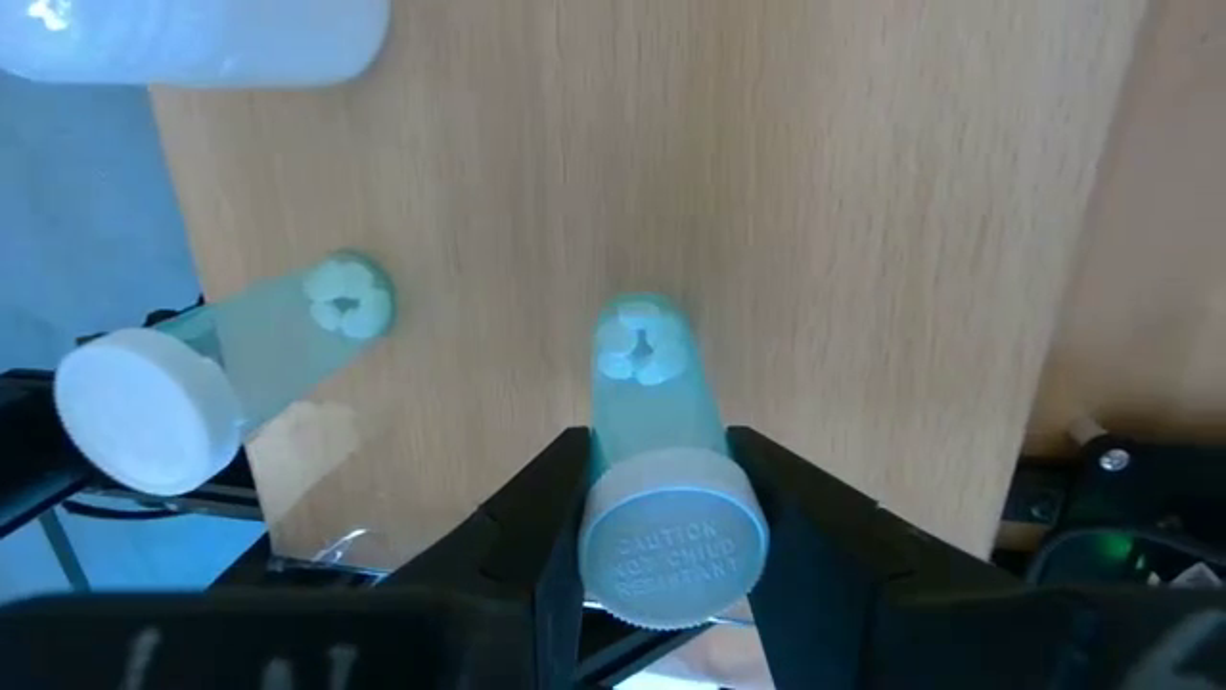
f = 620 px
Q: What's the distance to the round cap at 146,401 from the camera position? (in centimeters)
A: 9.3 centimeters
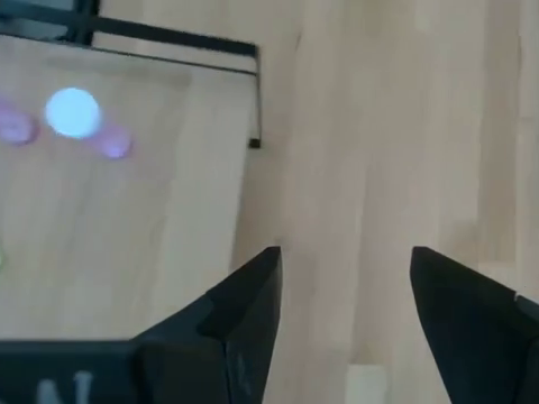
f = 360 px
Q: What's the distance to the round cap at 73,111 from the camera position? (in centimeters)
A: 19.4 centimeters
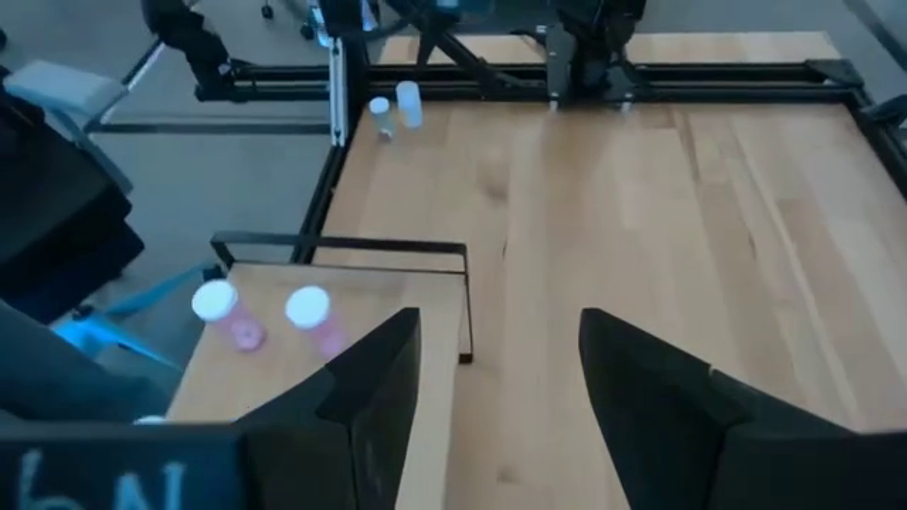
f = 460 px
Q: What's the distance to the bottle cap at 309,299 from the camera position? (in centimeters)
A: 28.8 centimeters
